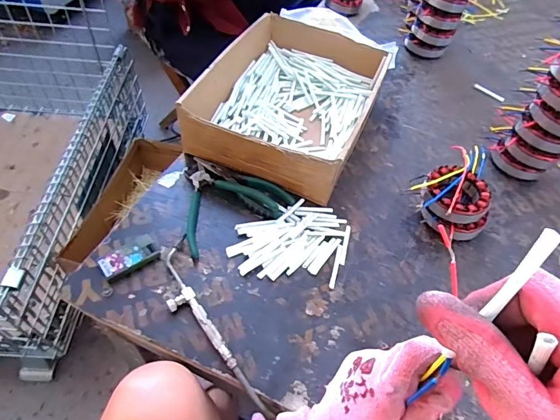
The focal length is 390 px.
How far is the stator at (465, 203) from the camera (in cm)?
53.4
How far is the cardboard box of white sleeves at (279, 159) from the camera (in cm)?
63.5
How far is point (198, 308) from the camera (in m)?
0.44
